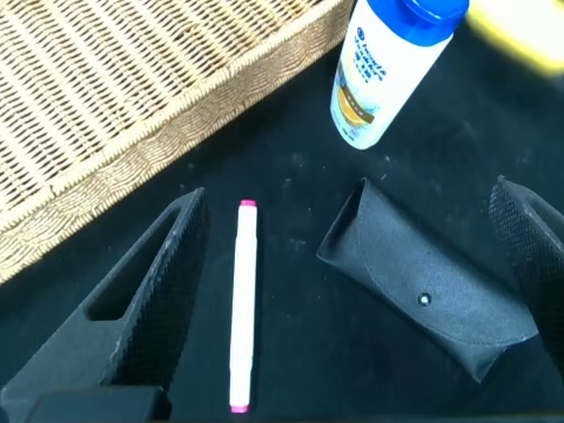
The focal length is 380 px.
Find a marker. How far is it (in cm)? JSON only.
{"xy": [244, 276], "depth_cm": 28.5}
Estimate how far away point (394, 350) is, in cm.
29.4
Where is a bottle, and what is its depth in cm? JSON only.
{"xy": [401, 29], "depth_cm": 18.0}
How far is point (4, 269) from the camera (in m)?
0.260
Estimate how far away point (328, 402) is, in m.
0.281
